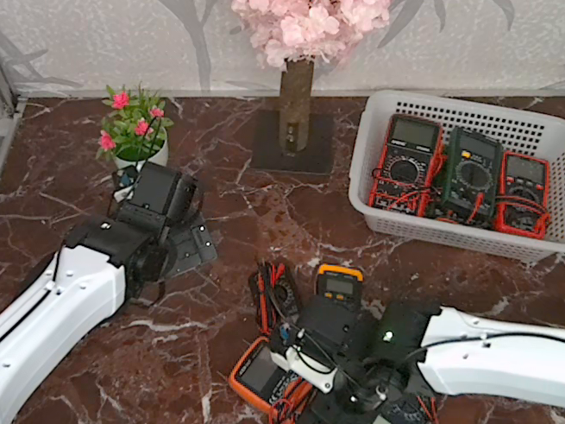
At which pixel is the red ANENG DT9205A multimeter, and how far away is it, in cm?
(407, 176), 100.3 cm
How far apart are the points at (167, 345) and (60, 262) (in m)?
0.399
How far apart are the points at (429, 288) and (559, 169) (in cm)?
30.0
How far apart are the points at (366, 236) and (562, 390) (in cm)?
54.7
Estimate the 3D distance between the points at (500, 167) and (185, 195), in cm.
58.6
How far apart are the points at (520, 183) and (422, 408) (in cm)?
40.7
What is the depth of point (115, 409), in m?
0.861
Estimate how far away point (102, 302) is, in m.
0.563
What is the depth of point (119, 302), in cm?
58.7
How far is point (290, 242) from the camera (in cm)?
103.0
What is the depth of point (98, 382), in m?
0.881
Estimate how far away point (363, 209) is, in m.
0.949
